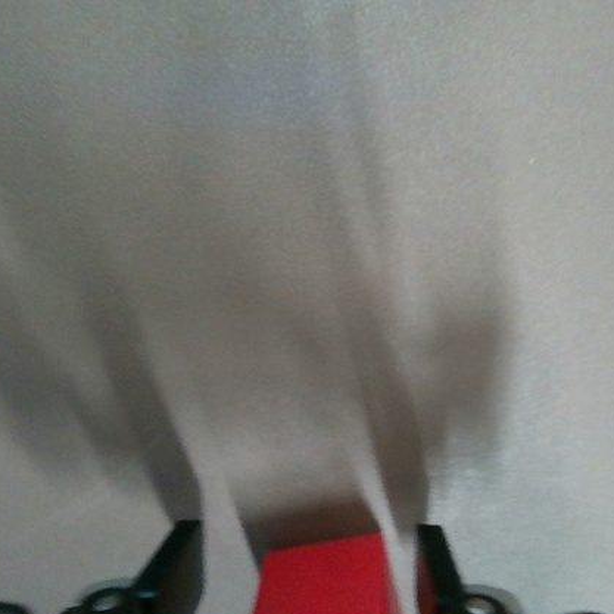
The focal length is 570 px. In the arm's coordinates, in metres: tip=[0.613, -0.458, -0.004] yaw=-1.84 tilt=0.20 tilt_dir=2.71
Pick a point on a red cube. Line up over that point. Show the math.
Red cube: at (327, 613)
Where the gripper would land: (308, 575)
Offset right in the picture ~ 0.008 m
Offset up in the picture ~ 0.015 m (measured in the arm's xy plane; from this camera angle, the point appears below the landing spot)
Picture right, in the arm's axes = (cos(yaw), sin(yaw)) = (cos(-1.84), sin(-1.84)) = (-0.266, -0.964)
Picture up, in the arm's axes = (-sin(yaw), cos(yaw)) = (0.964, -0.266)
Move = offset right * picture right + offset up * picture up = 0.008 * (-0.266, -0.964) + 0.015 * (0.964, -0.266) = (0.012, -0.012) m
New position = tip + move = (0.613, -0.458) + (0.012, -0.012) = (0.625, -0.470) m
Distance to move = sqrt(0.012**2 + (-0.012)**2) = 0.017 m
Lined up before the move (within 0.02 m)? 0.017 < 0.02, so yes
